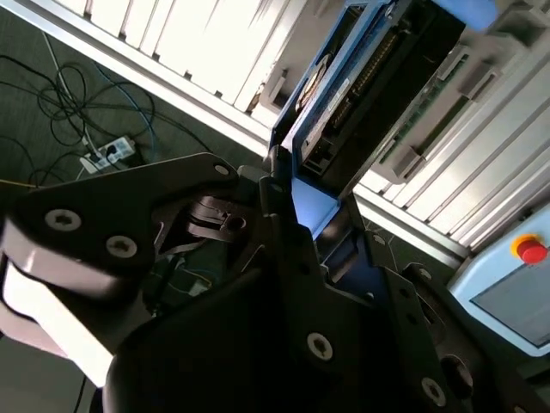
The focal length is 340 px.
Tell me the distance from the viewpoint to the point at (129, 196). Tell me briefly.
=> Approximately 8.4 cm.
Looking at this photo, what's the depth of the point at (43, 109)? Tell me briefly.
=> About 128.8 cm from the camera.
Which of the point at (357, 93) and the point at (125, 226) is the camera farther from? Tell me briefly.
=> That's the point at (357, 93).
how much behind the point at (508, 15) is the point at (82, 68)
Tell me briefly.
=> The point at (82, 68) is 89.3 cm farther back.
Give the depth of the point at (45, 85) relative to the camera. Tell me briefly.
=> 124.3 cm or so.
